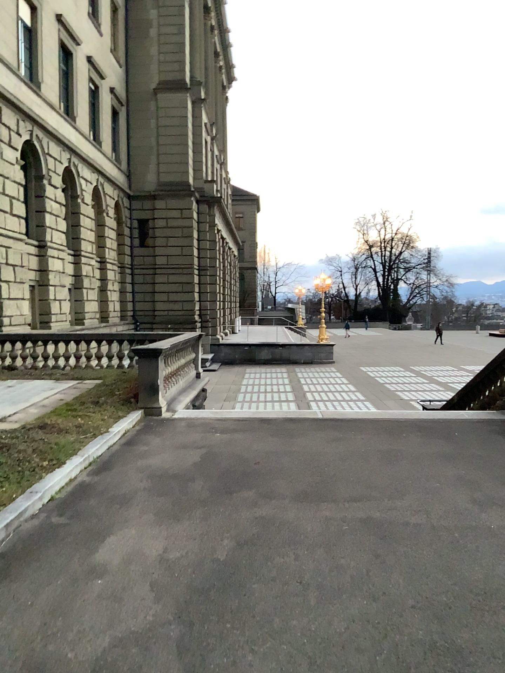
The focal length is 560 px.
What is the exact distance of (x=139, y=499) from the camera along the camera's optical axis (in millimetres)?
4734

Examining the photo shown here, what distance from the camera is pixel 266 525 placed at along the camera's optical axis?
4.20 m

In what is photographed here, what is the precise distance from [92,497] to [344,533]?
85.5 inches

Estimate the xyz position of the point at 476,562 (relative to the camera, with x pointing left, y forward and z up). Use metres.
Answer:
(-1.46, 3.63, -1.52)

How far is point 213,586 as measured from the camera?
3275mm

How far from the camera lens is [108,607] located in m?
3.03

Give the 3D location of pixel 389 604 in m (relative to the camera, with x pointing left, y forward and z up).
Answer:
(-0.76, 3.08, -1.52)

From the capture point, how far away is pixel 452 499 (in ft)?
15.6

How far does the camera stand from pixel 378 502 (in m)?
4.70

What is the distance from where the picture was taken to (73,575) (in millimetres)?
3402

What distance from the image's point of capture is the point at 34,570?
3.47m

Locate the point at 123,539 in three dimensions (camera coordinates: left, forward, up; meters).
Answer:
(0.90, 3.95, -1.49)

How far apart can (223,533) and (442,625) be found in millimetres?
1657

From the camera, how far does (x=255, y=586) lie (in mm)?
3281
